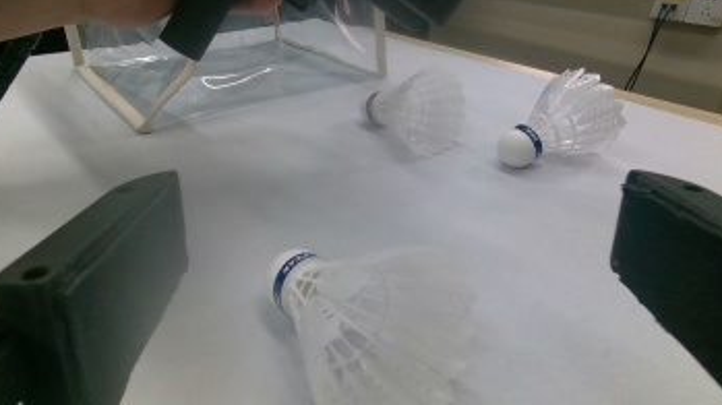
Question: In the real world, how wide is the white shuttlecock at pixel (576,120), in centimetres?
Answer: 4.6 centimetres

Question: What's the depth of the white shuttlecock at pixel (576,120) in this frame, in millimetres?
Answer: 292 millimetres

